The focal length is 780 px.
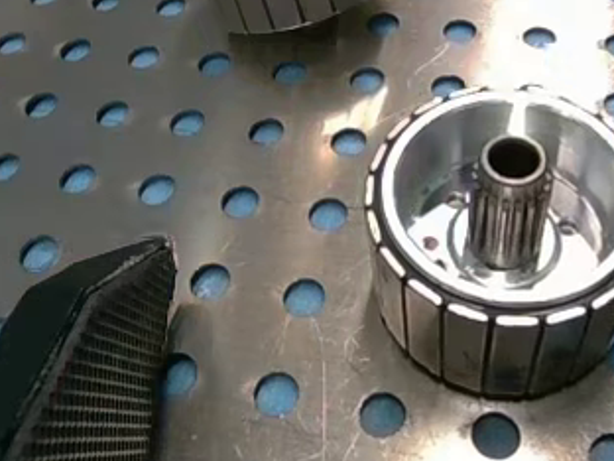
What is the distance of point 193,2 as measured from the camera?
164 millimetres

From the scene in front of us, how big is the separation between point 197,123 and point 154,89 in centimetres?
1.3

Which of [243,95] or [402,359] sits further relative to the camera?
[243,95]

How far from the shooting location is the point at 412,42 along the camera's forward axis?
0.490ft

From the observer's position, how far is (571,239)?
100mm

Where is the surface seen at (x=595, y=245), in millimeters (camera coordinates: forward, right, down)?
(98, 37, 2)

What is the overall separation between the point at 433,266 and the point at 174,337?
0.142ft

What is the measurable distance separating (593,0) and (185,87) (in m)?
0.084

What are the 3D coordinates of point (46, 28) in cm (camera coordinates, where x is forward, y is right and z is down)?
(16.4, -5.5, -4.3)

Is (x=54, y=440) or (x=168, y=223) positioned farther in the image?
(x=168, y=223)

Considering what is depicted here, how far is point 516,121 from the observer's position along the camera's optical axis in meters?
0.104

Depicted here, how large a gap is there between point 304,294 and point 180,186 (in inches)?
1.25

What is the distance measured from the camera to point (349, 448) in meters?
0.103

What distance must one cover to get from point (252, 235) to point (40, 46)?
70mm

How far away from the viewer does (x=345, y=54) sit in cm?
14.9

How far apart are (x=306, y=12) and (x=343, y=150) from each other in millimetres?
28

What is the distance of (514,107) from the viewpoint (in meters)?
0.104

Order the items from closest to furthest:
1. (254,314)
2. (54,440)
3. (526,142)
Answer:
1. (54,440)
2. (526,142)
3. (254,314)

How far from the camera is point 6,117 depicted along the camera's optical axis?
0.491ft

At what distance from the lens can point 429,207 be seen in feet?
0.344

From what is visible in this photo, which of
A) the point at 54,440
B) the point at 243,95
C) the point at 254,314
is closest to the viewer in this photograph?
the point at 54,440

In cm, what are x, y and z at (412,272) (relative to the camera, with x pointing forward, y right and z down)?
(9.1, 1.3, 0.5)

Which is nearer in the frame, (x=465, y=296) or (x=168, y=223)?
(x=465, y=296)
